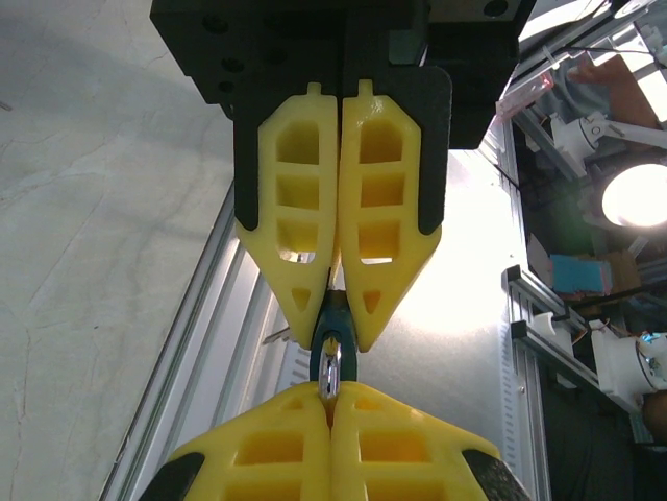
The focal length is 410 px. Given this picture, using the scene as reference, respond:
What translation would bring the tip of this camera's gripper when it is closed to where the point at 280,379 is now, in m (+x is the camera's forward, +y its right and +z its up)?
(0.281, -0.043, -0.081)

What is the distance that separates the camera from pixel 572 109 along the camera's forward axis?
1.20 m

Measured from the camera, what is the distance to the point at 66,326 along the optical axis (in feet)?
0.92

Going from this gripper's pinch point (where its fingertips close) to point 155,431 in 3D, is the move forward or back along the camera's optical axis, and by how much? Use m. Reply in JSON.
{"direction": "forward", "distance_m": 0.199}

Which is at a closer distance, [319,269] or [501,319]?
[319,269]

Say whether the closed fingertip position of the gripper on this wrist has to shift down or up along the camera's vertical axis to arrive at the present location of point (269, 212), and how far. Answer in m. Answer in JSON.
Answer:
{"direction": "up", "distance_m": 0.045}

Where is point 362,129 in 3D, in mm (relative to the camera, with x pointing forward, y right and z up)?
(98, 8, 29)

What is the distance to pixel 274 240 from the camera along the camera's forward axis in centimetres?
10.3

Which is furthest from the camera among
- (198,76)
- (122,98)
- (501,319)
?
(501,319)

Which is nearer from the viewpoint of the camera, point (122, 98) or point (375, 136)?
point (375, 136)

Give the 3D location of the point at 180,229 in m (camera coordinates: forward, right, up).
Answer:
(0.361, -0.130, 0.020)

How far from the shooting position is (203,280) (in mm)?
359

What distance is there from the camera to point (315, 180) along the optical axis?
10.1 centimetres

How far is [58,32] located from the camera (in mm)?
348

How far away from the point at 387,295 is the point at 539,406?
0.70 meters

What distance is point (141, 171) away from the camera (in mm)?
354

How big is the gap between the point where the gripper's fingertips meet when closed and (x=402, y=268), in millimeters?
37

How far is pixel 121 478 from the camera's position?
271mm

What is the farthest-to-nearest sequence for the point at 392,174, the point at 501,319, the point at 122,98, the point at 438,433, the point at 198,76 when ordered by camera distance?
1. the point at 501,319
2. the point at 122,98
3. the point at 198,76
4. the point at 392,174
5. the point at 438,433

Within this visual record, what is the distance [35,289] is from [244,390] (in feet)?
0.57

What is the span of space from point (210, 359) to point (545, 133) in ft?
3.94

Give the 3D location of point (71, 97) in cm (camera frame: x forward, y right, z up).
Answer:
(33.6, -21.2, 12.8)

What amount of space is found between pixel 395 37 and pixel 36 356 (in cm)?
29.1

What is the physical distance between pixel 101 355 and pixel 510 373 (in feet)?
1.92

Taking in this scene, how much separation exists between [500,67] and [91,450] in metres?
0.31

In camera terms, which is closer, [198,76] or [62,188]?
[198,76]

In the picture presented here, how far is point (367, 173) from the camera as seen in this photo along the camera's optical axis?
99mm
